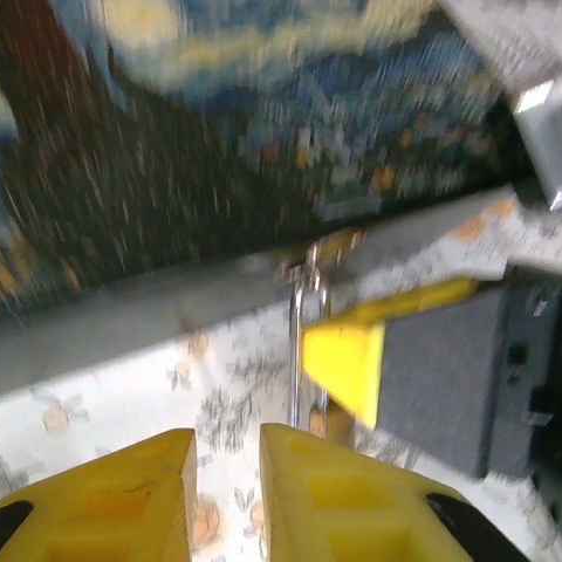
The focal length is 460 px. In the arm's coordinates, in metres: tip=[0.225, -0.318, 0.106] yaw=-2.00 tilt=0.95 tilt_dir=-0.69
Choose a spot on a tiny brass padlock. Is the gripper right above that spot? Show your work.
Tiny brass padlock: at (324, 419)
Where the gripper would land: (212, 454)
Offset right in the picture ≈ 0.065 m
Offset up in the picture ≈ 0.020 m
Picture right, in the arm's axes = (cos(yaw), sin(yaw)) = (cos(-2.00), sin(-2.00)) = (-0.416, -0.909)
Picture up, in the arm's axes = (-sin(yaw), cos(yaw)) = (0.909, -0.416)
Move = offset right × picture right + offset up × picture up = 0.065 × (-0.416, -0.909) + 0.020 × (0.909, -0.416) = (-0.009, -0.067) m
Goal = tip + move = (0.225, -0.318) + (-0.009, -0.067) = (0.216, -0.385) m
Distance to move = √((-0.009)² + (-0.067)²) = 0.068 m
Lined up (within 0.02 m)? 0.068 ≥ 0.02, so no
